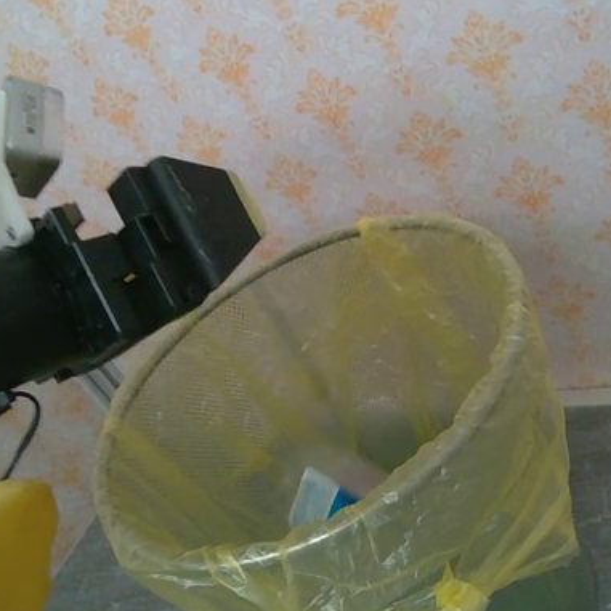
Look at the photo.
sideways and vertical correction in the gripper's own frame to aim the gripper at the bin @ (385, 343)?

1.0cm to the right / 19.2cm down.

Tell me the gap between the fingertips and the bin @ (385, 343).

40.0cm.

